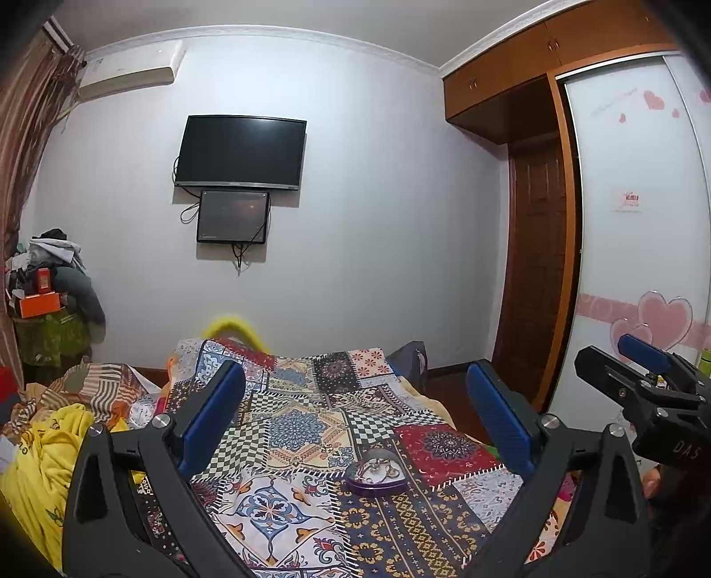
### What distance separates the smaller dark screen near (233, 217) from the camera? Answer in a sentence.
In camera coordinates, the smaller dark screen near (233, 217) has a depth of 1.33 meters.

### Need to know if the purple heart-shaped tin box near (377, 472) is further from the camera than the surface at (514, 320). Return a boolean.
False

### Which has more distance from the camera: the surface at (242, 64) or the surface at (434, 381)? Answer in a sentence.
Of the surface at (434, 381) and the surface at (242, 64), the camera is farther from the surface at (434, 381).

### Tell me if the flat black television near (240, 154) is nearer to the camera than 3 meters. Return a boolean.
True

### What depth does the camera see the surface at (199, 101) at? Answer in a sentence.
Measured from the camera, the surface at (199, 101) is 1.18 meters away.

